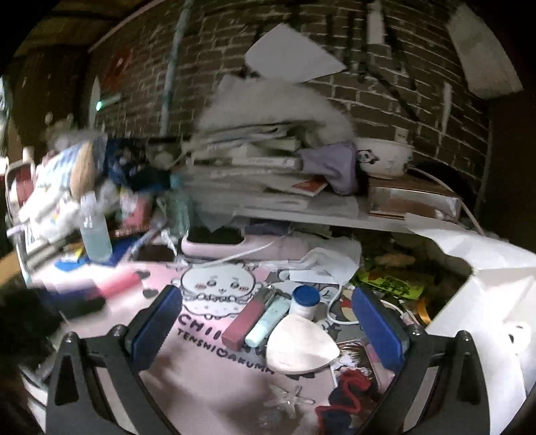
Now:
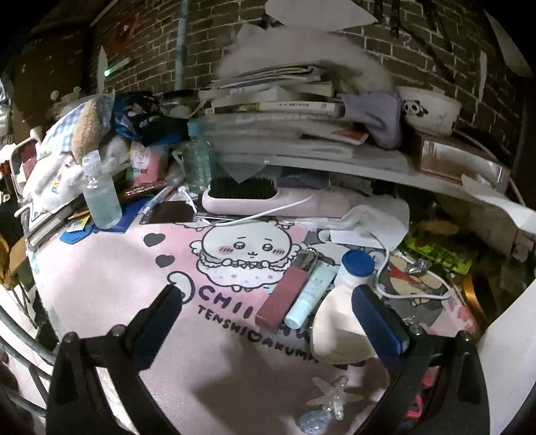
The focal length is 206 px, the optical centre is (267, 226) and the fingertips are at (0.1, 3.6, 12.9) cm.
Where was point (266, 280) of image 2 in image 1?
[232, 311]
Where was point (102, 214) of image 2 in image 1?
[95, 249]
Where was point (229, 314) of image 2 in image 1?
[202, 336]
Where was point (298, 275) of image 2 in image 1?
[258, 306]
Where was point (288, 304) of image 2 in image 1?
[248, 328]
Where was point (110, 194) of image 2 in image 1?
[103, 232]
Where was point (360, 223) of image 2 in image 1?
[317, 263]
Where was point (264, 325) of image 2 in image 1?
[229, 344]
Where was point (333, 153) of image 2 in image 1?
[291, 204]
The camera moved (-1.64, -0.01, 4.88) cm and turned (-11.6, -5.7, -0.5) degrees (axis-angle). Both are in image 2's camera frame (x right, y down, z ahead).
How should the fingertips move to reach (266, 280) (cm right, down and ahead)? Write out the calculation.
In image 1: (232, 311)
Lens distortion: too large to triangulate
Depth by eye ≈ 18.6 cm
Right of the camera = (x - centre x) × depth / focal length = (266 - 267) × 18.6 / 206 = -0.1 cm
Down from the camera = (y - centre y) × depth / focal length = (280 - 226) × 18.6 / 206 = 4.9 cm
Offset = (right, down, depth) - fingertips = (-0.1, 4.9, 18.6) - (0.1, 3.6, 12.9) = (-0.2, 1.3, 5.7) cm
Is that point where the fingertips would close? no
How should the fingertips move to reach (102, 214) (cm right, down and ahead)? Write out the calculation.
In image 1: (95, 249)
Lens distortion: too large to triangulate
Depth by eye ≈ 21.0 cm
Right of the camera ≈ -22.4 cm
Down from the camera ≈ -1.7 cm
Offset = (right, down, depth) - fingertips = (-22.4, -1.7, 21.0) - (0.1, 3.6, 12.9) = (-22.5, -5.3, 8.1) cm
Is that point where the fingertips would close? no
